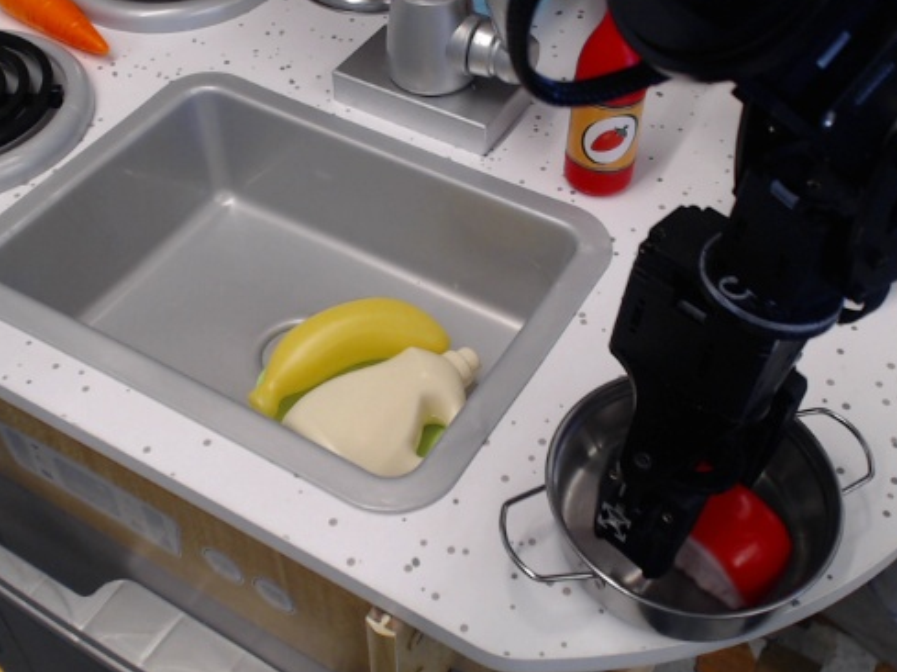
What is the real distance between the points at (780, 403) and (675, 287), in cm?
7.3
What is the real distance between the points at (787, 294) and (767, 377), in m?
0.04
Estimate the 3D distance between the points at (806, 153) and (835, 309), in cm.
4.3
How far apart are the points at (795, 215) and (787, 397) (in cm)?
10.1
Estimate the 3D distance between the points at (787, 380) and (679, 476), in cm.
5.9
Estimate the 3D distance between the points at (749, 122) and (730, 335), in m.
0.06
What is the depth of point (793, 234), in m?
0.28
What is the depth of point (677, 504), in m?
0.32
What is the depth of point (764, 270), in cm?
29.2
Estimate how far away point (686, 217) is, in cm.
32.2
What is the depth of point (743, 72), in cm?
22.0
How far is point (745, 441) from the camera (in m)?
0.38
